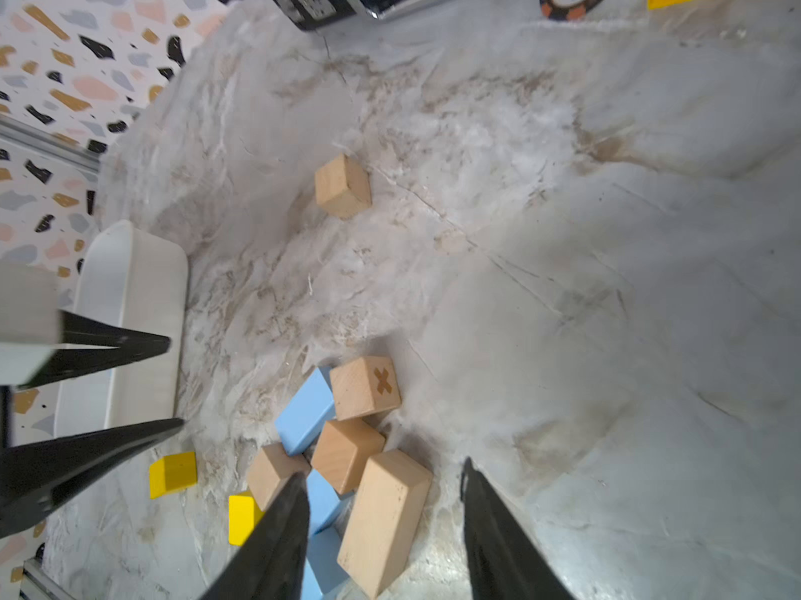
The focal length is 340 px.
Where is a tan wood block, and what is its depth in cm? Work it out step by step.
Pixel: (395, 484)
Opposite edges: (351, 513), (414, 532)
Size in the image = √((414 − 351)² + (532 − 513)²) = 66 px
Real size ≈ 3.6 cm
Depth = focal length × real size ÷ size in the image = 340 × 3.6 ÷ 66 = 18.5 cm
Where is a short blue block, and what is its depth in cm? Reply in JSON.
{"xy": [309, 411], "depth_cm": 24.1}
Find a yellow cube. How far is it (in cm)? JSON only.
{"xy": [171, 471], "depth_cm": 31.7}
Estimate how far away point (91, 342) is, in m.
0.190
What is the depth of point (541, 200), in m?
0.187
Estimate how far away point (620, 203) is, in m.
0.166
